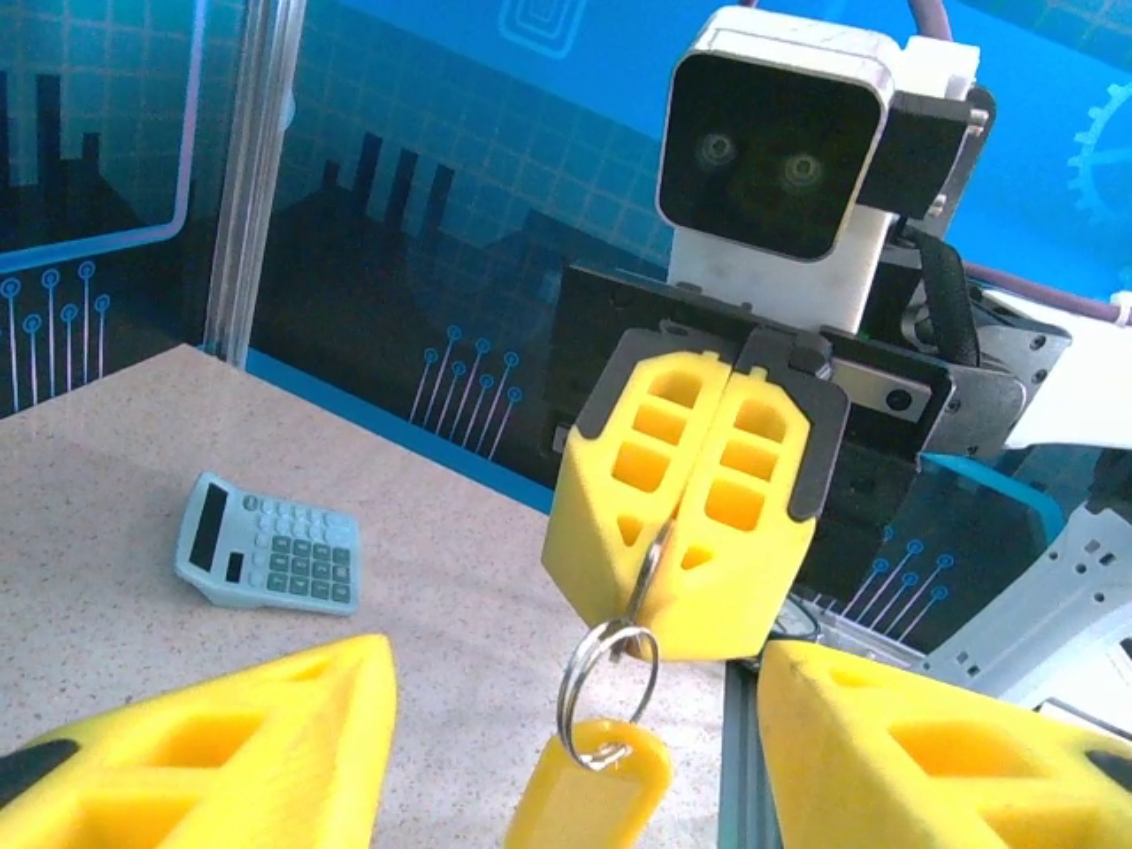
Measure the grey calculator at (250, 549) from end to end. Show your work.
True size ≈ 14.3 cm
Endpoints: (181, 529), (357, 581)
Apparent size = √((357 − 181)² + (581 − 529)²) = 184 px
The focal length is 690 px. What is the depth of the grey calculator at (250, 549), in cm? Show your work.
Depth = focal length × true size / apparent size = 690 × 14.3 / 184 = 53.6 cm
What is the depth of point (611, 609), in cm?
12.1
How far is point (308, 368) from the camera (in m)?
0.869
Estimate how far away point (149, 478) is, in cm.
61.5
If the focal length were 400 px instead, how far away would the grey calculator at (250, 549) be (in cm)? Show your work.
Depth = focal length × true size / apparent size = 400 × 14.3 / 184 = 31.1 cm
